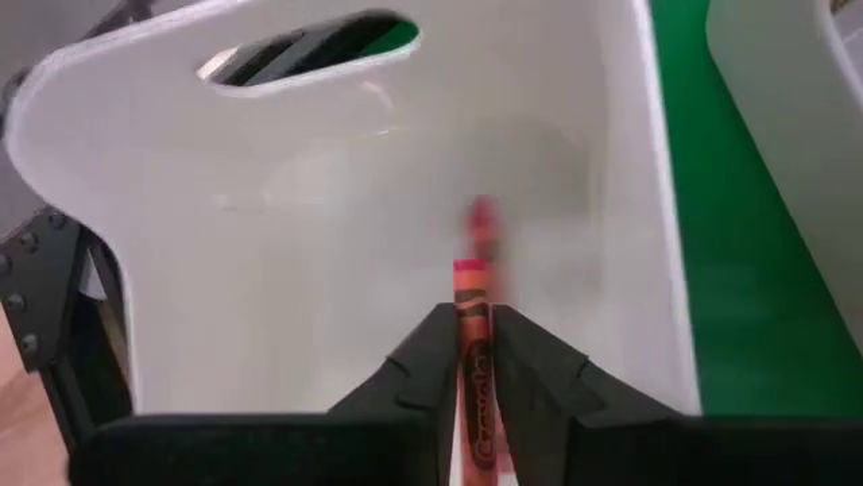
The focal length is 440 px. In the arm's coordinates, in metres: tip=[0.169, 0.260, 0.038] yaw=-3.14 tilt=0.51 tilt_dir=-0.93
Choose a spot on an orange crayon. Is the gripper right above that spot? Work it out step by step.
Orange crayon: pixel (468, 276)
Going straight down, the gripper lands at: (502, 310)
Gap right in the image ≈ 0.001 m
Gap up in the image ≈ 0.012 m
Image right, in the arm's axes = (cos(yaw), sin(yaw)) = (cos(-3.14), sin(-3.14)) = (-1.000, -0.002)
Image up, in the arm's axes = (-sin(yaw), cos(yaw)) = (0.002, -1.000)
Move = gap right × image right + gap up × image up = 0.001 × (-1.000, -0.002) + 0.012 × (0.002, -1.000) = (-0.001, -0.012) m
Target = tip + move = (0.169, 0.260) + (-0.001, -0.012) = (0.168, 0.248) m
Length of the move = √((-0.001)² + (-0.012)²) = 0.012 m
Lined up (within 0.02 m)? 0.012 < 0.02, so yes
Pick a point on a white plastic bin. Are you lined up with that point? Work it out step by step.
White plastic bin: pixel (286, 292)
Going straight down, the gripper lands at: (502, 310)
Gap right in the image ≈ -0.076 m
Gap up in the image ≈ 0.005 m
Image right, in the arm's axes = (cos(yaw), sin(yaw)) = (cos(-3.14), sin(-3.14)) = (-1.000, -0.002)
Image up, in the arm's axes = (-sin(yaw), cos(yaw)) = (0.002, -1.000)
Move = gap right × image right + gap up × image up = -0.076 × (-1.000, -0.002) + 0.005 × (0.002, -1.000) = (0.076, -0.005) m
Target = tip + move = (0.169, 0.260) + (0.076, -0.005) = (0.245, 0.255) m
Length of the move = √(0.076² + (-0.005)²) = 0.076 m
Lined up (within 0.02 m)? 0.076 ≥ 0.02, so no
